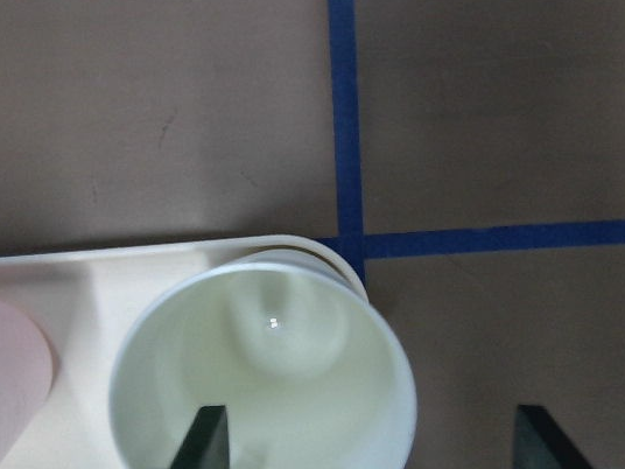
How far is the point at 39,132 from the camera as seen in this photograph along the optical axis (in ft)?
0.675

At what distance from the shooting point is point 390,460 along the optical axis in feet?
0.499

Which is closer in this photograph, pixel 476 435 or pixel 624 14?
pixel 624 14

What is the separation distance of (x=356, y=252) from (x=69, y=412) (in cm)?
13.2

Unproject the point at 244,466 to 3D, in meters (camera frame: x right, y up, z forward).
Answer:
(-0.021, -0.073, 0.173)

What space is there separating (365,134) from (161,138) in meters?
0.077

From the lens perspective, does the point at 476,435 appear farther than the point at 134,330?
Yes

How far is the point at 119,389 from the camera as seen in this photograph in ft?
0.498

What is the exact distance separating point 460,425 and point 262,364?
0.285 ft

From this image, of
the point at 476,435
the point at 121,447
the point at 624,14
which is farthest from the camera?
the point at 476,435

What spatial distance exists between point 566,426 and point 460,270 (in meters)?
0.082

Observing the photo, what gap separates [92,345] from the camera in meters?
0.218

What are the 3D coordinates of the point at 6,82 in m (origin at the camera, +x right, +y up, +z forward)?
(-0.113, 0.056, 0.203)

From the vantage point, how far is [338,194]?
20.7 centimetres

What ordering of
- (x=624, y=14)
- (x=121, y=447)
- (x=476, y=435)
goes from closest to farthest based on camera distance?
1. (x=121, y=447)
2. (x=624, y=14)
3. (x=476, y=435)

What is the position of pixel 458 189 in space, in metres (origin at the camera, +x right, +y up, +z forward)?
(0.057, 0.018, 0.208)

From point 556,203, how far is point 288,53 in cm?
11.9

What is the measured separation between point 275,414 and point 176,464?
0.247 ft

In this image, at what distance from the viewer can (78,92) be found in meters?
0.203

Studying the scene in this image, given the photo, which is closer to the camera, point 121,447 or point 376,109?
point 121,447

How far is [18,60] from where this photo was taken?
202 mm

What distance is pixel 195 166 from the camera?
8.15 inches

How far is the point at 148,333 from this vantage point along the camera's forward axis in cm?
16.0
